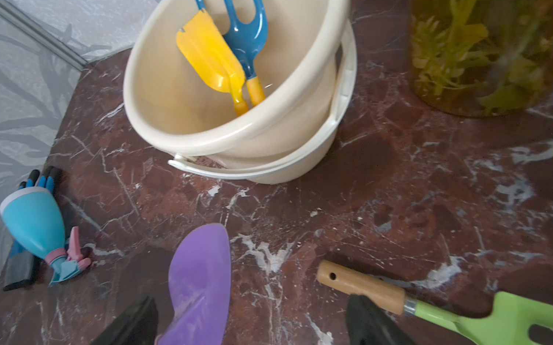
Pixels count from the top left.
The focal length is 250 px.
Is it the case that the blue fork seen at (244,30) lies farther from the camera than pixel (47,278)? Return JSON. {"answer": false}
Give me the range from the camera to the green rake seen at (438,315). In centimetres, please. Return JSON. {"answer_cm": 24.0}
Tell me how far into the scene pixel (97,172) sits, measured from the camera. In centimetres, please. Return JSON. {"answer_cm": 49.2}
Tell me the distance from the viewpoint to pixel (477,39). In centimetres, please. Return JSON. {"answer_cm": 21.2}
